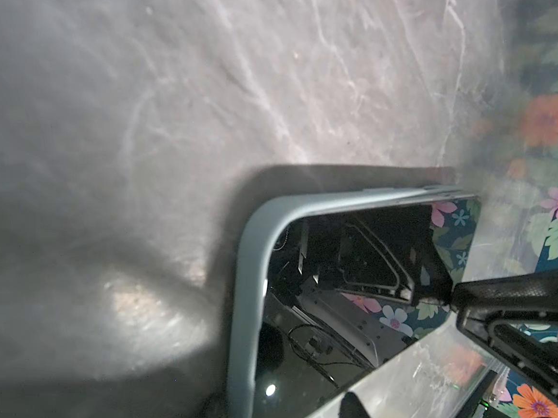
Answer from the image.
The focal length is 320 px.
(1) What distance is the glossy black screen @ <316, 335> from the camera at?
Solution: roughly 0.102 m
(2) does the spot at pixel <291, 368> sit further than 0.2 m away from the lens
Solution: no
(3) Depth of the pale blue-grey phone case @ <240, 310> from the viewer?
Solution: roughly 0.085 m
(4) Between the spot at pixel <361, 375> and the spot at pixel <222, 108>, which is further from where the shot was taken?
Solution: the spot at pixel <361, 375>
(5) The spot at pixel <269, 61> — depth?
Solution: roughly 0.080 m
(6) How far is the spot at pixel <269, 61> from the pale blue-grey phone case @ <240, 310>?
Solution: roughly 0.059 m
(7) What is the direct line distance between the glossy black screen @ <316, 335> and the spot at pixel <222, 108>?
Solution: roughly 0.070 m
